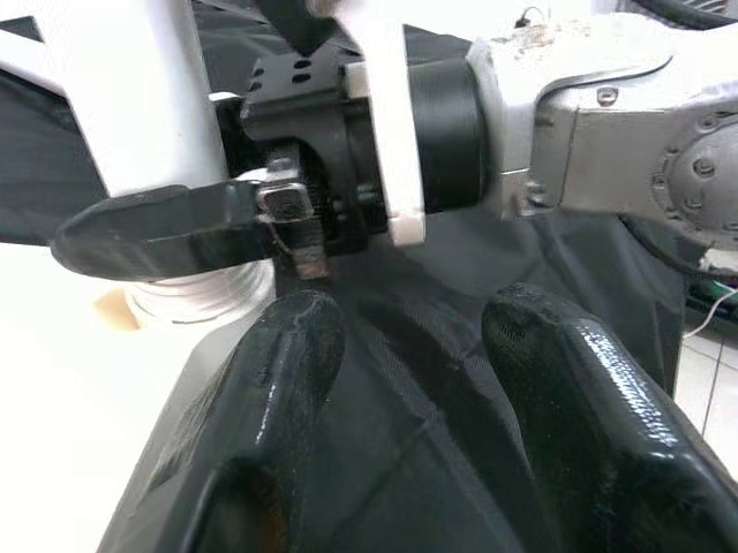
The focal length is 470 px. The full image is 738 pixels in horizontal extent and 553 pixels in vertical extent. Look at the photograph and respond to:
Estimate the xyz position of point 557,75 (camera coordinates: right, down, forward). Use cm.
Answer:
(4.6, -4.9, 11.6)

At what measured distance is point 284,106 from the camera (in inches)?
4.77

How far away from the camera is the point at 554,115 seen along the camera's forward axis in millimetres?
120

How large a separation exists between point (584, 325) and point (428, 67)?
0.292 feet

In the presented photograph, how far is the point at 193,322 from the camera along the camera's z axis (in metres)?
0.15

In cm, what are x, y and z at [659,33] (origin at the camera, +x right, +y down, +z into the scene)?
(7.4, -6.2, 12.0)

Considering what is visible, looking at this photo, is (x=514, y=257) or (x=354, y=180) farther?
(x=514, y=257)

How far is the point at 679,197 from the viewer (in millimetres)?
123

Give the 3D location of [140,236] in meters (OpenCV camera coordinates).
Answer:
(-0.059, -0.009, 0.117)

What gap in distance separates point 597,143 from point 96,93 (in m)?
0.13

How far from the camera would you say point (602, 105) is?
115 millimetres

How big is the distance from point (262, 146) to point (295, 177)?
1.8 centimetres

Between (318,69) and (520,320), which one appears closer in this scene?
(520,320)

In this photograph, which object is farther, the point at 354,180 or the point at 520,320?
the point at 354,180

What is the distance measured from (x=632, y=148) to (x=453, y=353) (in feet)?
0.34

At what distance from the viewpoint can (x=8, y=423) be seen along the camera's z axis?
0.14 m

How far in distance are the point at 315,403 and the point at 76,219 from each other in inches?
3.48

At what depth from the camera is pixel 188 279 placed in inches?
5.52

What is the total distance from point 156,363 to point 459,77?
0.423ft

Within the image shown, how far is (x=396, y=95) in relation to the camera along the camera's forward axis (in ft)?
0.37

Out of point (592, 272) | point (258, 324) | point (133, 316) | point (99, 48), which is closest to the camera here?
point (258, 324)

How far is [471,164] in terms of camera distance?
12.8 cm

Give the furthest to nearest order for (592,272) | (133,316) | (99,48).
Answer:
1. (592,272)
2. (133,316)
3. (99,48)
